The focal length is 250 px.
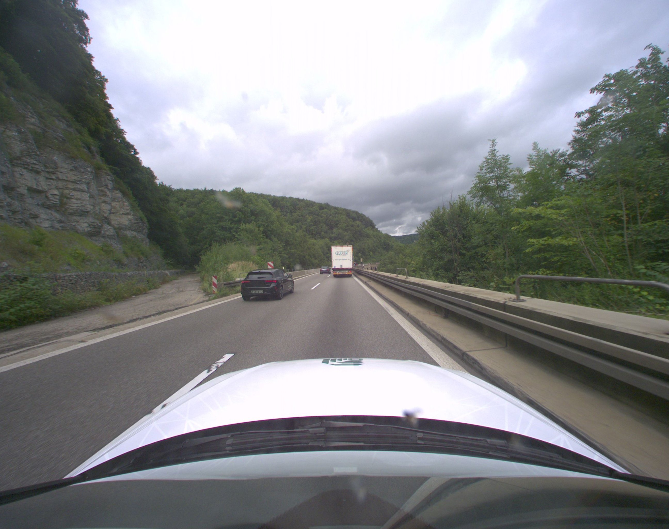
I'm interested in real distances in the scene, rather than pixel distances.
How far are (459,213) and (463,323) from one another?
14124 millimetres

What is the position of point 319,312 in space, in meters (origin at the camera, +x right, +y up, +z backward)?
(-0.66, -1.67, -8.48)

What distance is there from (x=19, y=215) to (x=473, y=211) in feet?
113

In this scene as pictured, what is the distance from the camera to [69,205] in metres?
28.7

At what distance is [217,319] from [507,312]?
7.46m

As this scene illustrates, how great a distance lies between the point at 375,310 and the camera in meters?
8.56

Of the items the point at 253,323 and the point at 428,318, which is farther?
the point at 253,323

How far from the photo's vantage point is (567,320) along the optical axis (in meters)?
2.80

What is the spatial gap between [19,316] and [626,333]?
1374 cm

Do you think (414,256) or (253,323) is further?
(414,256)

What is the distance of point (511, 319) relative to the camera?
3.46 m

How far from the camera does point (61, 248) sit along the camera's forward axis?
21643mm

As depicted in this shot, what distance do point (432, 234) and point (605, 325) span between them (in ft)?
54.3

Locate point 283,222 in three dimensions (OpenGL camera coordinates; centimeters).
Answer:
(-1634, 1173, -7283)

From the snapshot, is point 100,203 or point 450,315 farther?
point 100,203

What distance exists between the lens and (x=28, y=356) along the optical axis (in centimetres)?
478

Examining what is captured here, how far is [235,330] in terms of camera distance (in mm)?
6217

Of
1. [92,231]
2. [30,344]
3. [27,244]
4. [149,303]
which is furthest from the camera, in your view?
[92,231]

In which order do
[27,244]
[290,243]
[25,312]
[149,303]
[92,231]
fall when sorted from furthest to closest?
1. [290,243]
2. [92,231]
3. [27,244]
4. [149,303]
5. [25,312]

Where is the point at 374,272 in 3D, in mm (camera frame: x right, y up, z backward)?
(3012, -780, -21232)

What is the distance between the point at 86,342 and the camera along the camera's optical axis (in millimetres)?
5569

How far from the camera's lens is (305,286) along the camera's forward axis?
19559 millimetres

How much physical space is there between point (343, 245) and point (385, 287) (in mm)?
15247
